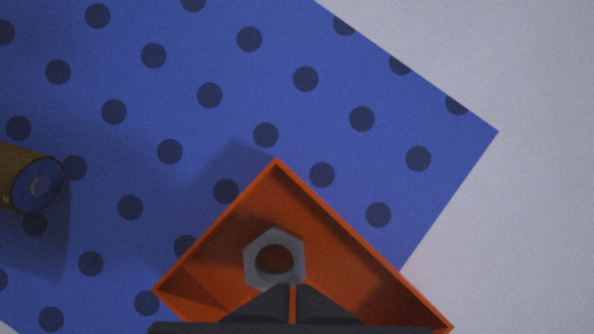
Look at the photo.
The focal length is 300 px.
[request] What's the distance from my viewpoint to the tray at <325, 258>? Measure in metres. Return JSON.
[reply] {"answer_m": 0.175}
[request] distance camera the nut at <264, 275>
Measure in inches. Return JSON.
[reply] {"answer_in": 6.5}
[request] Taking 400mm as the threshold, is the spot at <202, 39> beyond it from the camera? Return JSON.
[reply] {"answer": false}
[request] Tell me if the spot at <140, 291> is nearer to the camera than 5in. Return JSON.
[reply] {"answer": false}
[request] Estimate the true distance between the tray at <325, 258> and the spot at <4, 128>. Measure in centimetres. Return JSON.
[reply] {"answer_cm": 20.5}
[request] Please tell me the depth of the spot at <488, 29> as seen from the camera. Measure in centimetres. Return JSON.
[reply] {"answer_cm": 17.8}
